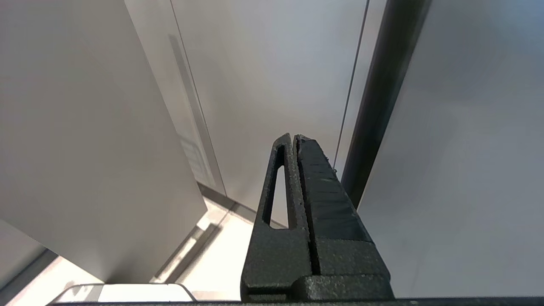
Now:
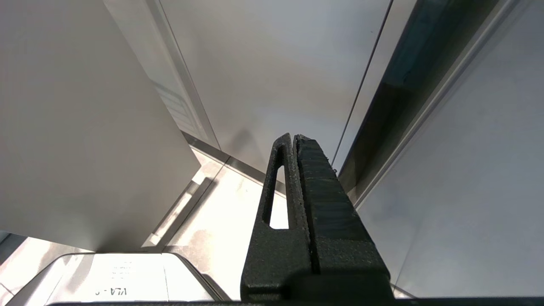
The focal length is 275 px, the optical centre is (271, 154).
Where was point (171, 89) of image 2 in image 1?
[188, 138]
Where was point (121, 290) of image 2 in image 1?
out of view
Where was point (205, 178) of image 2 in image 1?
[210, 224]
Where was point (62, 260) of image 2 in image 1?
[71, 291]
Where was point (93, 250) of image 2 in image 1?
[103, 280]
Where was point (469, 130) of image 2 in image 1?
[413, 141]
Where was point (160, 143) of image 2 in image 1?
[175, 181]
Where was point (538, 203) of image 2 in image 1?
[473, 198]
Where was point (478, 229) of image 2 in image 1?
[444, 235]
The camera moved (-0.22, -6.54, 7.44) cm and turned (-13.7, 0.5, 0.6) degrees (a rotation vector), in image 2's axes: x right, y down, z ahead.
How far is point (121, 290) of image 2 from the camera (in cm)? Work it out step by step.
In image 1: out of view, so can't triangulate
Estimated depth: about 49.5 cm
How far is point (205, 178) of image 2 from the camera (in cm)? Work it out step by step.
In image 1: (210, 224)
Lens distortion: small
Corrected for the turn = (210, 224) rotated by (13.7, -0.5, -0.6) degrees = (210, 157)
Disparity in y = 157 - 178 = -21 px
Pixels from centre = 157 - 154 = 3 px
Depth = (focal length * move down - pixels from centre * move ahead) / disparity = (275 * (-6.54) - 3 * 7.44) / (-21) = (-1798.5 - 22.32) / (-21) = -1820.82 / (-21) = 86.7 cm
